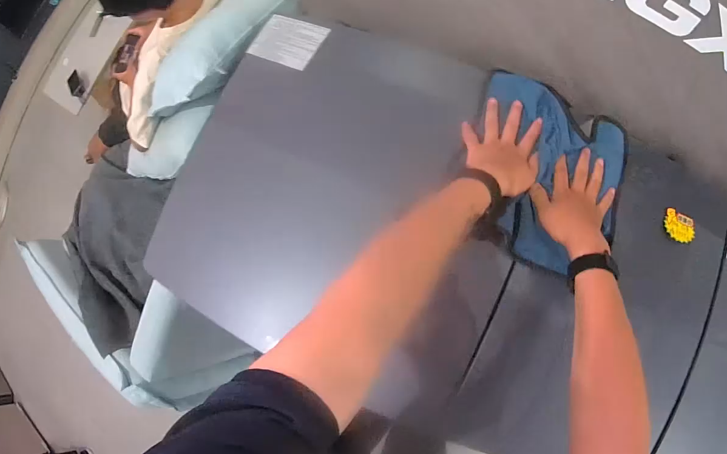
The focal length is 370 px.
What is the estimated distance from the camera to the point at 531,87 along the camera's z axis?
49.9 cm

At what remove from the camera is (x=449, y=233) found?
33.7cm

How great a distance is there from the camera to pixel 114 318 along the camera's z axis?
96.8cm

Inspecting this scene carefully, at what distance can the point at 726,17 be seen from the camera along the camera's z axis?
0.714 ft

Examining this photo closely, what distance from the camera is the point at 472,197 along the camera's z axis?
1.227 feet

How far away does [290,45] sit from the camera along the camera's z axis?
589 mm

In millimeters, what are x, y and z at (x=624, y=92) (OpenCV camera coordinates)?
(419, -217, 466)

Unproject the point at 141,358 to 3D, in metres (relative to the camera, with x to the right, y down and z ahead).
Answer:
(-0.563, 0.329, 0.773)

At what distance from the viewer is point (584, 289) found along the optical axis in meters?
0.345

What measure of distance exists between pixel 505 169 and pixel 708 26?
13.76 inches

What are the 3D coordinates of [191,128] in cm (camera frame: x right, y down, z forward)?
(-45.7, -24.8, 87.8)

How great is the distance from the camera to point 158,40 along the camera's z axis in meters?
0.785

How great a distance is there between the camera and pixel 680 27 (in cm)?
28.6
